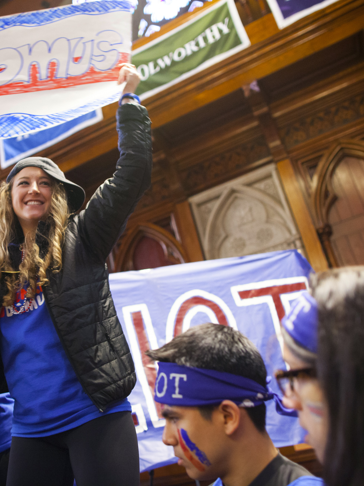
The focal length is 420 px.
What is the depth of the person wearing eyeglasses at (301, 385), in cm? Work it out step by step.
Edge pixels: (303, 293), (321, 463)
Physical size ≈ 25.7 cm
Apparent size = √((321 − 303)² + (463 − 293)²) = 171 px
Distance = focal length × physical size / apparent size = 420 × 25.7 / 171 = 63.1 cm
